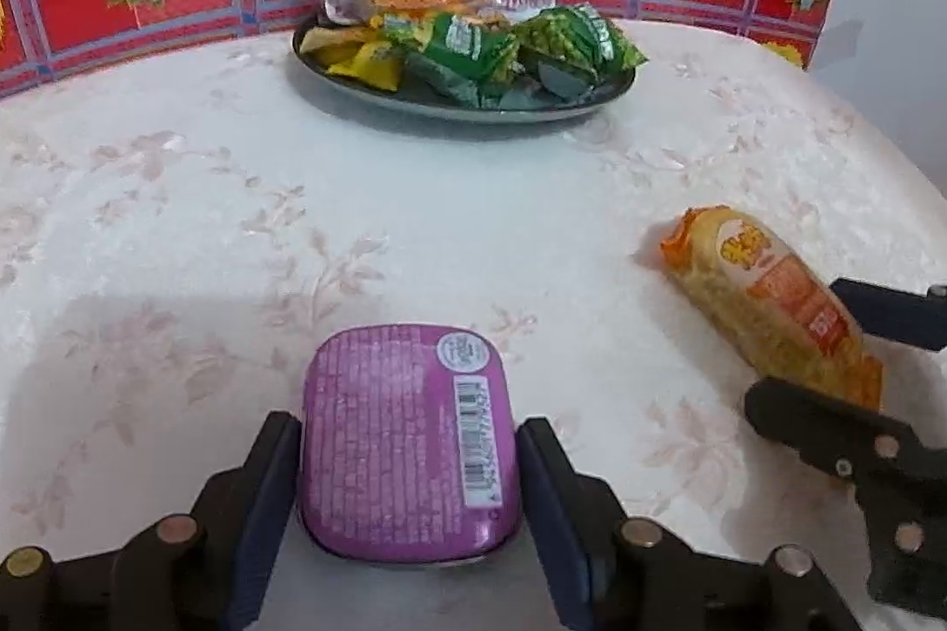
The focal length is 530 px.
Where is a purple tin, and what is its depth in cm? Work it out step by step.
Pixel: (408, 464)
Edges: (303, 443), (514, 443)
Apparent size = 514 − 303 = 211 px
True size ≈ 4.5 cm
Depth = focal length × true size / apparent size = 530 × 4.5 / 211 = 11.3 cm
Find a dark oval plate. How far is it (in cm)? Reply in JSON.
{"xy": [417, 99], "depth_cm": 21.1}
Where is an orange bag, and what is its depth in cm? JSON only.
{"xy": [741, 275], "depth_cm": 14.0}
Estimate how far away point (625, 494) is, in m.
0.12
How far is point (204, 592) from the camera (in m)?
0.07
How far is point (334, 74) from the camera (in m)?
0.22
